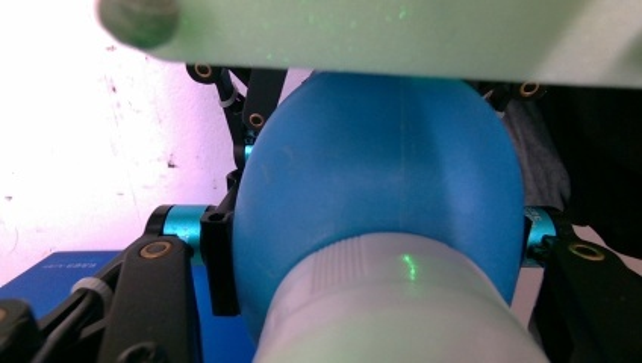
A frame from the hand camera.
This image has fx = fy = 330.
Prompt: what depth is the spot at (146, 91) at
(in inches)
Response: 10.7 in

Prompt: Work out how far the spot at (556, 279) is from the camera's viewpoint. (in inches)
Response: 3.0 in

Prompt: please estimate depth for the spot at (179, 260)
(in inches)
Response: 3.1 in

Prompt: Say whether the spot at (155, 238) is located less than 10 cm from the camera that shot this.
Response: Yes

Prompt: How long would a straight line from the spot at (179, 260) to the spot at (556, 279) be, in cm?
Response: 8.9 cm

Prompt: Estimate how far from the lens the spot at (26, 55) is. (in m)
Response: 0.262 m

